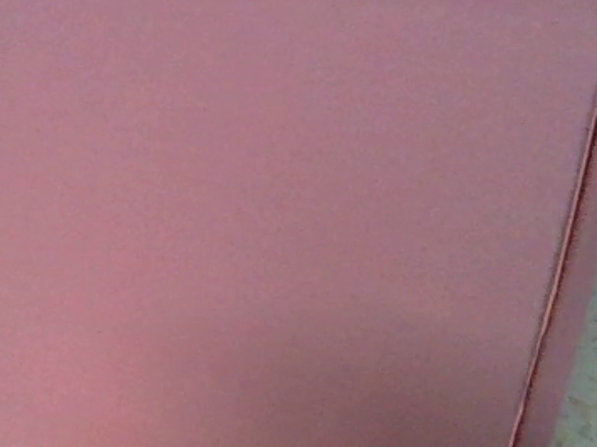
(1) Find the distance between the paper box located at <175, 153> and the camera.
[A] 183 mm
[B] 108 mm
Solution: B
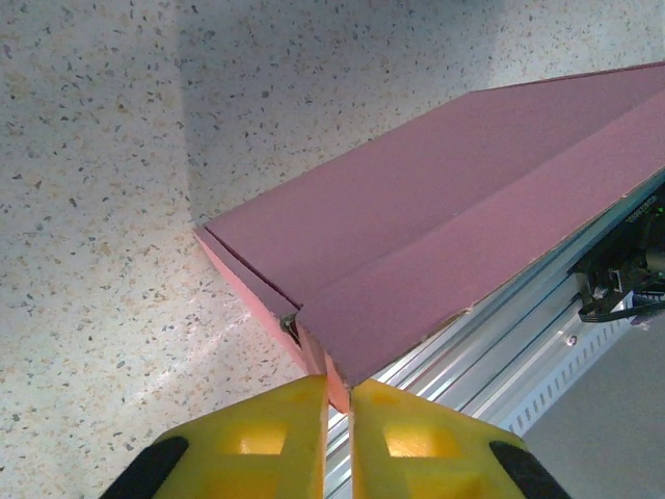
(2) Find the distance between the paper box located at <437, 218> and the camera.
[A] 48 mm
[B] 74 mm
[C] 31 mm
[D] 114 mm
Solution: D
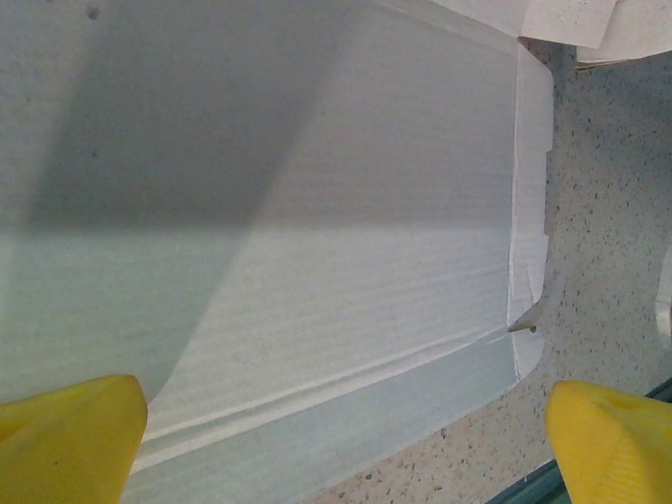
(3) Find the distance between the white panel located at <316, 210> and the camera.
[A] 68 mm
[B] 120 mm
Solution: B
